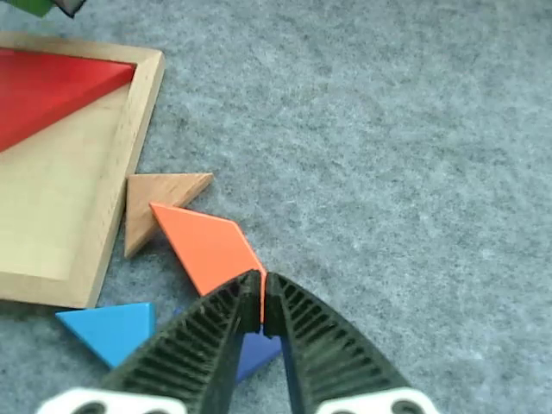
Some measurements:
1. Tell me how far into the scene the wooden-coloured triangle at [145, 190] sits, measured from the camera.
160 mm
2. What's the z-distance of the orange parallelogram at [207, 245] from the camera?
148 mm
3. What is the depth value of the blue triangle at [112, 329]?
140 mm
